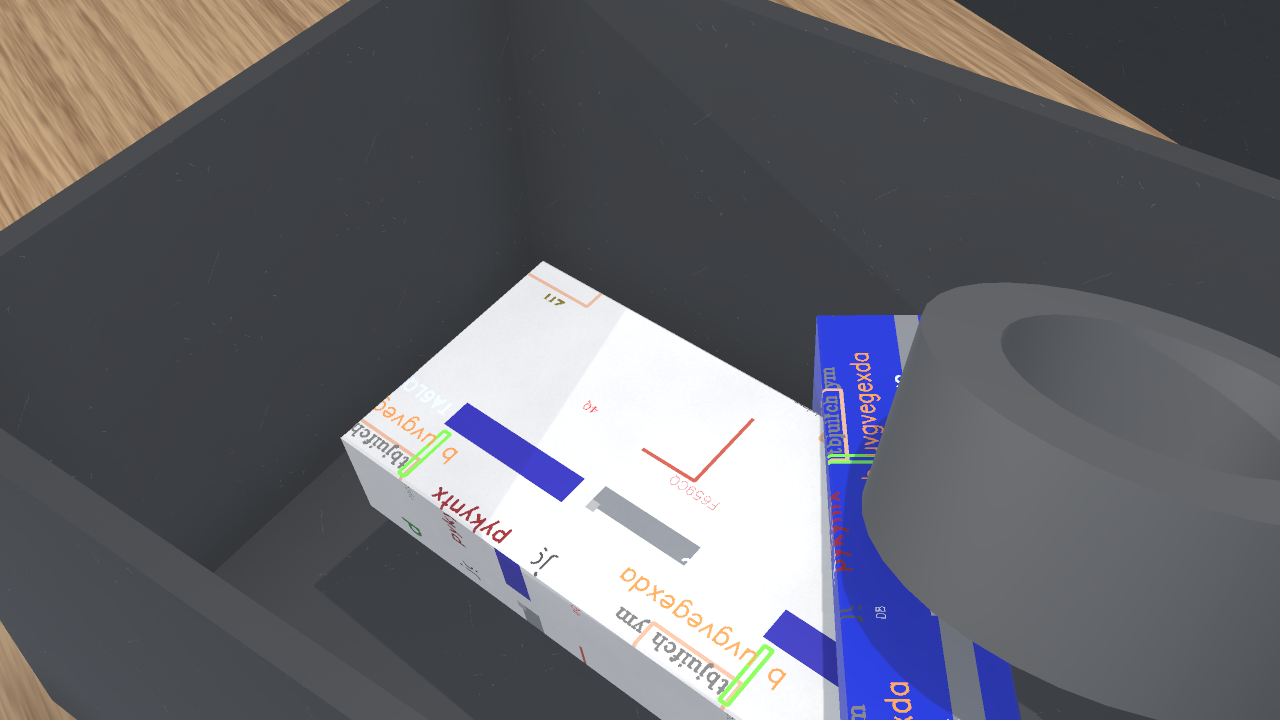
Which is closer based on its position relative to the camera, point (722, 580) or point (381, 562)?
point (722, 580)

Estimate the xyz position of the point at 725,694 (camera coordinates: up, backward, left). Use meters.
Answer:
(-0.082, -0.338, -0.021)

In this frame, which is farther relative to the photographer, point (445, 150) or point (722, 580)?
point (445, 150)

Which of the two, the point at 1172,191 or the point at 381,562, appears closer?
the point at 1172,191

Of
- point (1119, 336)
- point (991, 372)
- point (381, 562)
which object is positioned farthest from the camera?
point (381, 562)

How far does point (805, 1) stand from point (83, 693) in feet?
1.673

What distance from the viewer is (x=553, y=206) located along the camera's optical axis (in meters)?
0.556

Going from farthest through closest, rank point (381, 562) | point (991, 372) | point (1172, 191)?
point (381, 562), point (1172, 191), point (991, 372)

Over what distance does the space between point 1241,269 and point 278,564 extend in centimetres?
33.2

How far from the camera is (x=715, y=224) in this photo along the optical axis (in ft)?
1.653

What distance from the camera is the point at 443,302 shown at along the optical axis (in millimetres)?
543

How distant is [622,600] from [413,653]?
0.445ft

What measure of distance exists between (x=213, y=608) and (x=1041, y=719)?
0.279 meters

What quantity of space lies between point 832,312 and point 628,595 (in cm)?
17.3

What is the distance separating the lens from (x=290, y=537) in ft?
1.645

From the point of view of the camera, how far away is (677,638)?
34.9 cm

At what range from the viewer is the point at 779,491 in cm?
37.5

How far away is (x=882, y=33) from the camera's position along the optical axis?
72.1 cm

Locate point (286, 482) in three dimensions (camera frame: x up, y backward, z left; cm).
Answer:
(-4.5, -50.6, 13.0)

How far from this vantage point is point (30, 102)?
694 mm

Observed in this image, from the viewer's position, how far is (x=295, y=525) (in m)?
0.505

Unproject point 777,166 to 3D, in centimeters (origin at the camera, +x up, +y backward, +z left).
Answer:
(6.6, -46.7, -4.7)

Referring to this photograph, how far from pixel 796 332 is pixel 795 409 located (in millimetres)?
125
